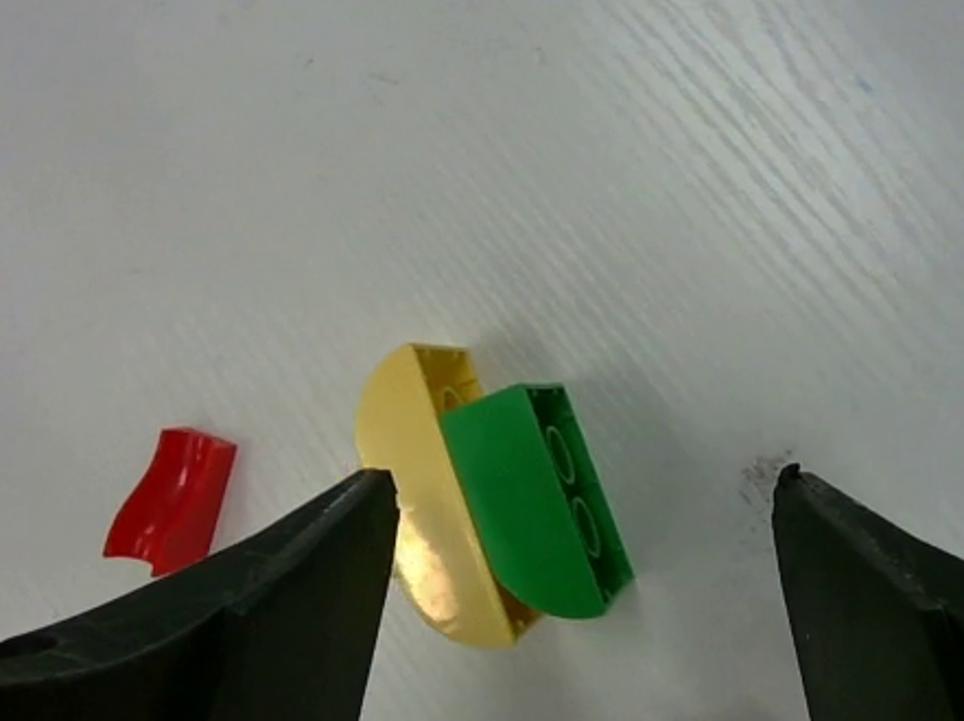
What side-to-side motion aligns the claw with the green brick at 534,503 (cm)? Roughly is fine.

Left: 1 cm.

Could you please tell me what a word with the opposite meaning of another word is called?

It is called an antonym.

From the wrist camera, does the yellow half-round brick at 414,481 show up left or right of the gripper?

Left.

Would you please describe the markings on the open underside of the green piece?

It has ring-shaped outlines inside its hollow underside.

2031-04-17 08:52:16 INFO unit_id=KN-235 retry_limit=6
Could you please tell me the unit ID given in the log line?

The unit ID is KN-235.

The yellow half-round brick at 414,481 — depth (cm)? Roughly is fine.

17 cm.

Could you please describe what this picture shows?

A few colourful plastic toy pieces lie on a pale surface, with the dark fingers of a gripper reaching in from the bottom of the view.

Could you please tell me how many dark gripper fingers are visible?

There are two dark gripper fingers visible.

